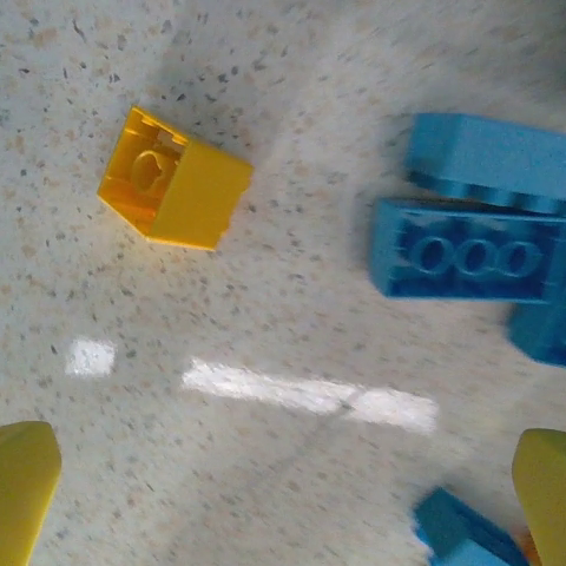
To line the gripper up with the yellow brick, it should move 3.1 cm left and 4.0 cm up.
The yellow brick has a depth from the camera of 12.7 cm.
